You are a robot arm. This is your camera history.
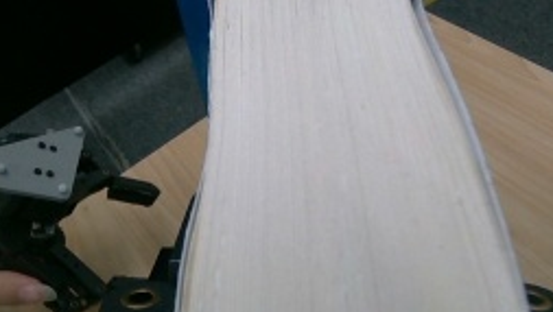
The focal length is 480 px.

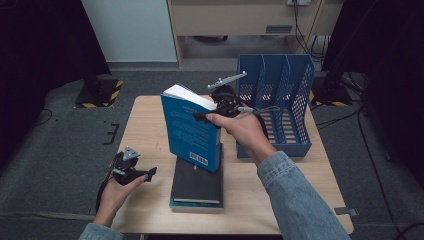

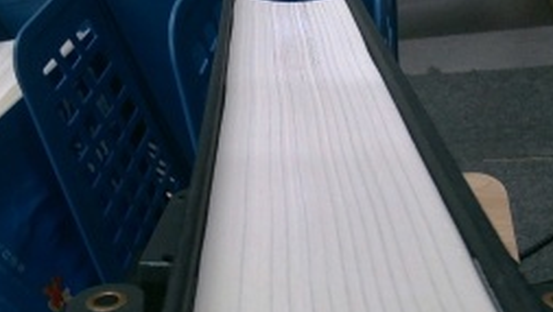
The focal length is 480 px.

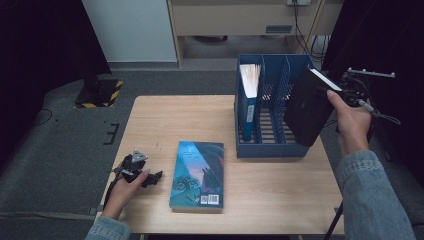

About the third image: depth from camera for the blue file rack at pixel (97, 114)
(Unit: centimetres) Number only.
27.4
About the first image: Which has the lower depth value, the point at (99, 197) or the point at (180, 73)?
point at (99, 197)
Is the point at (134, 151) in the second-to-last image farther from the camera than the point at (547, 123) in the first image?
No.
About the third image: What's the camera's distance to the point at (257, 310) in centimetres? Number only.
6.7
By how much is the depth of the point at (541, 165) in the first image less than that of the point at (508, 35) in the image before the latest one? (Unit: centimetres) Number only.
115.1
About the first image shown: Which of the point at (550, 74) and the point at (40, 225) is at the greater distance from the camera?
point at (550, 74)
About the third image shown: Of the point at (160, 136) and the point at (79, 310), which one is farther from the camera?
point at (160, 136)
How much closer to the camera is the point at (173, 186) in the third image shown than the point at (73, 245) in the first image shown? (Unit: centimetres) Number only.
10.1
